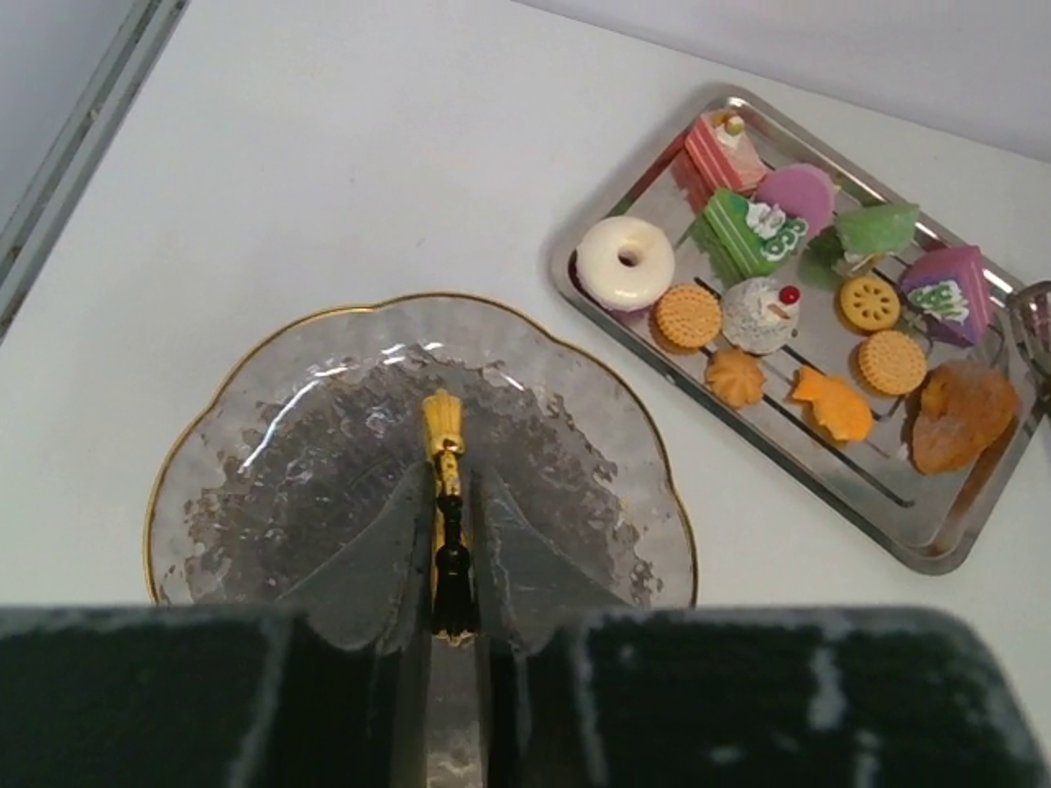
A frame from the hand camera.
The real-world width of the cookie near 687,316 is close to 4.6cm.
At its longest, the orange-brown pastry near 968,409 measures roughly 8.9cm.
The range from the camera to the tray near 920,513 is 48.6cm.
